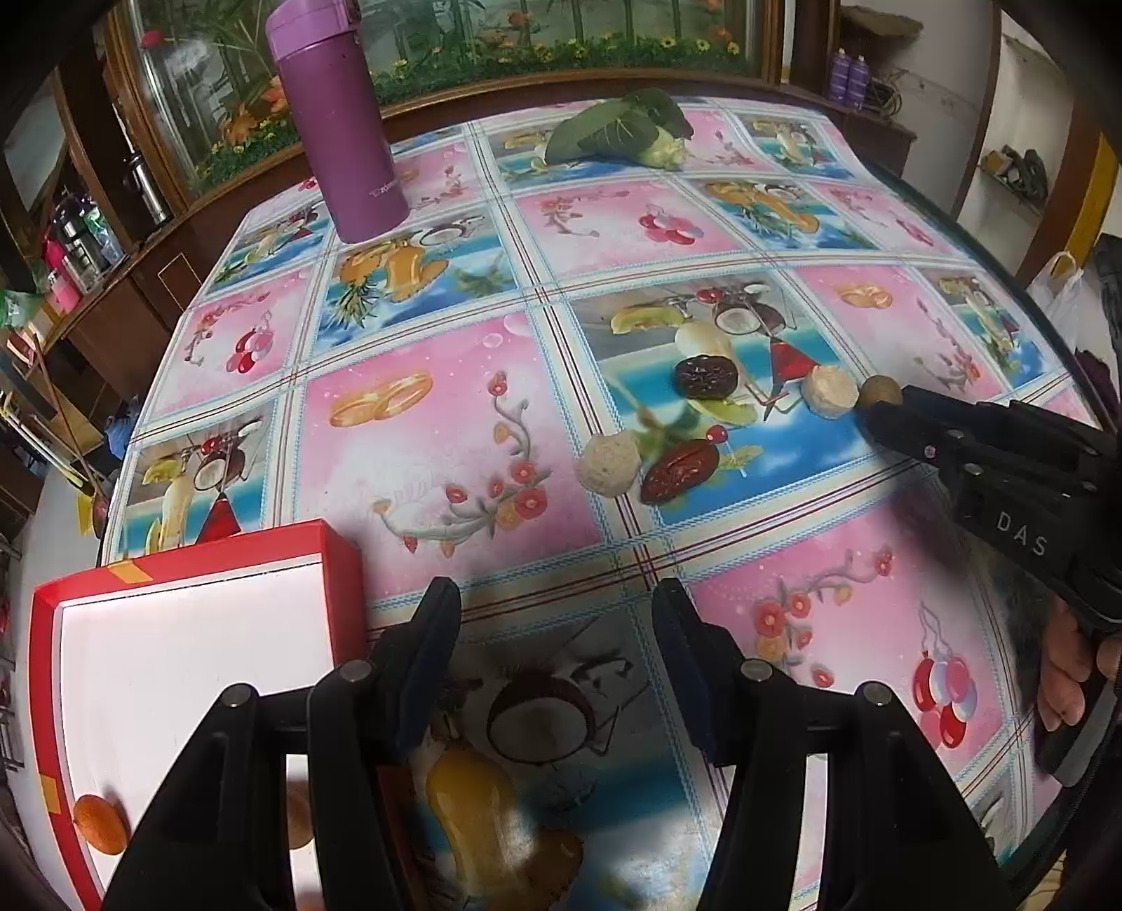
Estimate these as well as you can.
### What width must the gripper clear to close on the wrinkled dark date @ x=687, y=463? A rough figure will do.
16 millimeters

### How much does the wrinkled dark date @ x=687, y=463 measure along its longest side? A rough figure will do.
31 millimeters

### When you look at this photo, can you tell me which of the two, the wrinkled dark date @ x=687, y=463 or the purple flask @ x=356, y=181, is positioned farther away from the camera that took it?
the purple flask

